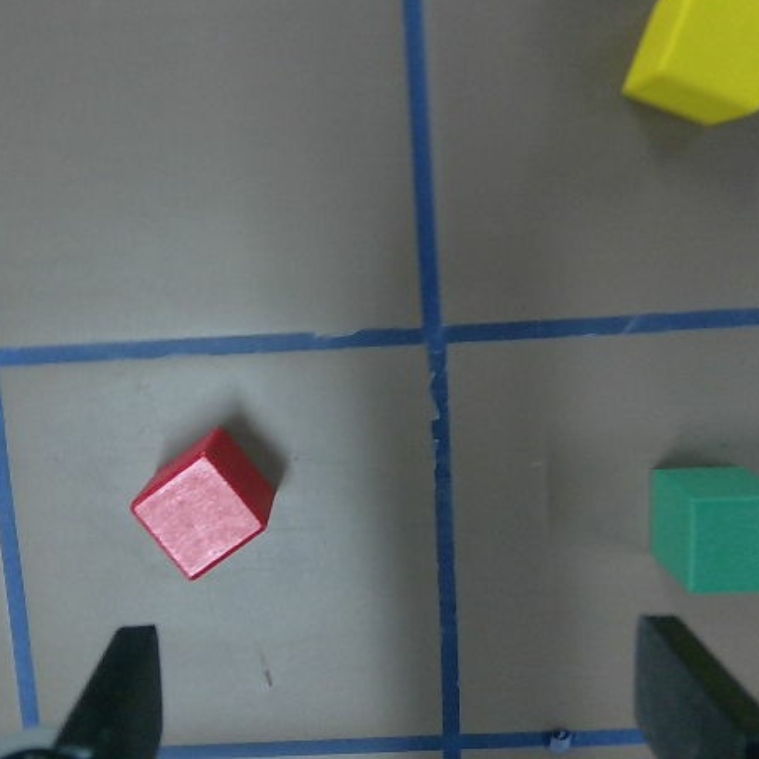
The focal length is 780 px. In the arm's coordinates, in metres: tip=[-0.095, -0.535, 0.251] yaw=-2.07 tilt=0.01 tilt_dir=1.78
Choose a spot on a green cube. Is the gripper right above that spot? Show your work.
Green cube: pixel (721, 522)
Going straight down, the gripper lands at: (359, 407)
Offset right in the picture ≈ 0.172 m
Offset up in the picture ≈ -0.051 m
Picture right, in the arm's axes = (cos(yaw), sin(yaw)) = (cos(-2.07), sin(-2.07)) = (-0.479, -0.878)
Picture up, in the arm's axes = (-sin(yaw), cos(yaw)) = (0.878, -0.479)
Move = offset right * picture right + offset up * picture up = 0.172 * (-0.479, -0.878) + (-0.051) * (0.878, -0.479) = (-0.127, -0.127) m
New position = tip + move = (-0.095, -0.535) + (-0.127, -0.127) = (-0.222, -0.662) m
Length of the move = sqrt((-0.127)^2 + (-0.127)^2) = 0.180 m
Lined up (within 0.02 m)? 0.180 >= 0.02, so no
